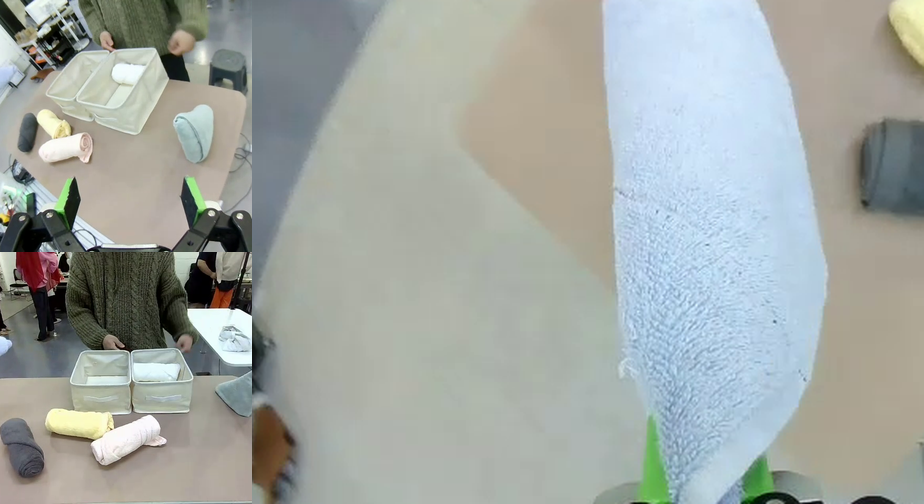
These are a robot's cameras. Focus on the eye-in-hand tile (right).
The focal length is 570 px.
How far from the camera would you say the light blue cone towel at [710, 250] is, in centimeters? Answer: 13.8 centimeters or so.
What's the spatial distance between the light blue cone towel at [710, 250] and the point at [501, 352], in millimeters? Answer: Roughly 1612 millimeters in a straight line.
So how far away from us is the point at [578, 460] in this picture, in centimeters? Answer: Roughly 164.2 centimeters from the viewpoint.
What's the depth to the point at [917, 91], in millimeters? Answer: Close to 448 millimeters.
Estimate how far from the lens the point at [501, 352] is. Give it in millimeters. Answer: I'd estimate 1695 millimeters.
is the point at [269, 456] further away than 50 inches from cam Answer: Yes
